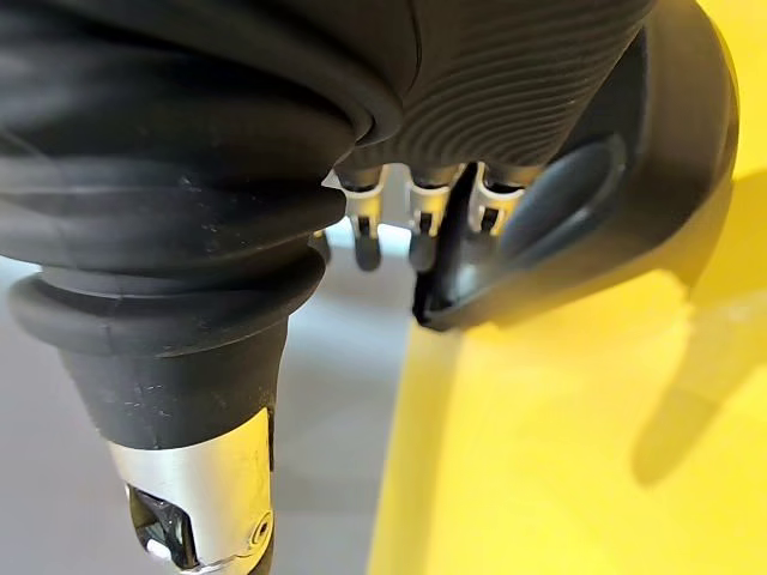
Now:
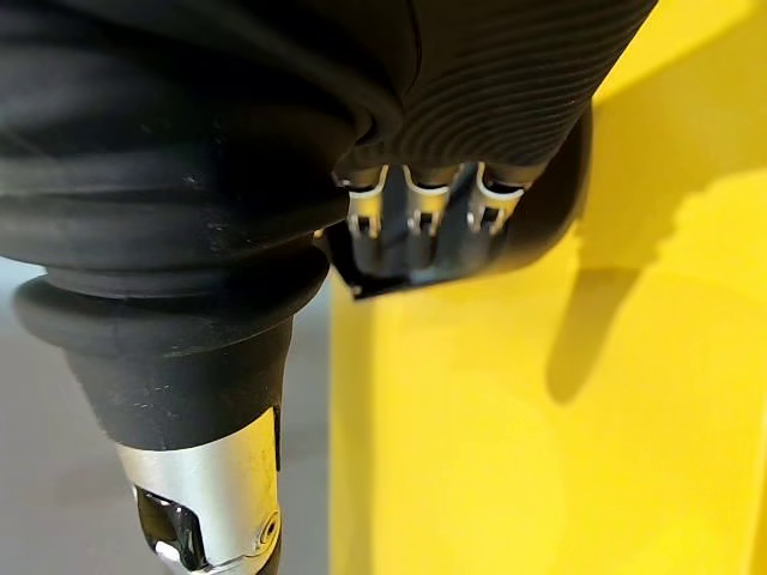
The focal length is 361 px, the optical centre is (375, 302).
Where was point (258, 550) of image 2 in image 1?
on the gripper
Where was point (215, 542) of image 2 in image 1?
moved
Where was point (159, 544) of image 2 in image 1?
on the gripper
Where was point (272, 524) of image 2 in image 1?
on the gripper
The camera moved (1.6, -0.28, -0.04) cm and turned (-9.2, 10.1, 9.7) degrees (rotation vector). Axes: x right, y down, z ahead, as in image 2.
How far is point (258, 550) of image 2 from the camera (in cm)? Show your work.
Match in image 1: it moves with the camera, so can't triangulate
Depth ≈ 9.2 cm
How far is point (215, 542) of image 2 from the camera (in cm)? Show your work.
Match in image 1: it moved, so can't triangulate
Depth ≈ 8.2 cm
